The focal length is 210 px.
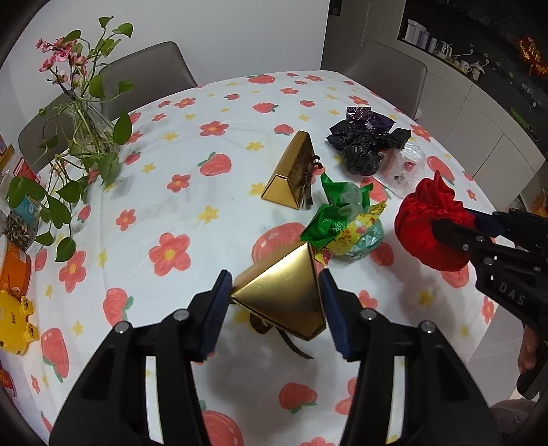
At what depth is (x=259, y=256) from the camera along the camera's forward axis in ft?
0.716

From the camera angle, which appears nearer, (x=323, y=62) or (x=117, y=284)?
(x=117, y=284)

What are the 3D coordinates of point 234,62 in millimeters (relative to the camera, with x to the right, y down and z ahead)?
(-204, -803, 821)

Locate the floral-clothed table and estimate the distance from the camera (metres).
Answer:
(178, 213), 0.243 metres

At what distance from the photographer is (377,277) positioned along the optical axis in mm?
209

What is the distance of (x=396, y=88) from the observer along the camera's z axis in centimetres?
77.5

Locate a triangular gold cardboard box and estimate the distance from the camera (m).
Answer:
(284, 292), 0.103 m

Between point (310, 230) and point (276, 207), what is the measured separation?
0.226ft

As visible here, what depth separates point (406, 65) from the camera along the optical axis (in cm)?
67.7

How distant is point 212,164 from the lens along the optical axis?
289 mm

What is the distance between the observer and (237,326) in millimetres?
178

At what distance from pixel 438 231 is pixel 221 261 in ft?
0.675

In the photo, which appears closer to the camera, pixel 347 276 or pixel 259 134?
pixel 347 276

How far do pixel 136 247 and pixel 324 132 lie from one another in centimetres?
34.7

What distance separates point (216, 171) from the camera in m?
0.281

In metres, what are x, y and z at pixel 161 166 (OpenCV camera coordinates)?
(-0.178, -0.087, 0.287)

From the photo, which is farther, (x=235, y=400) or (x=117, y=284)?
(x=117, y=284)

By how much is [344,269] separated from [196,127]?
0.343 m

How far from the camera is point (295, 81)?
48.7 cm
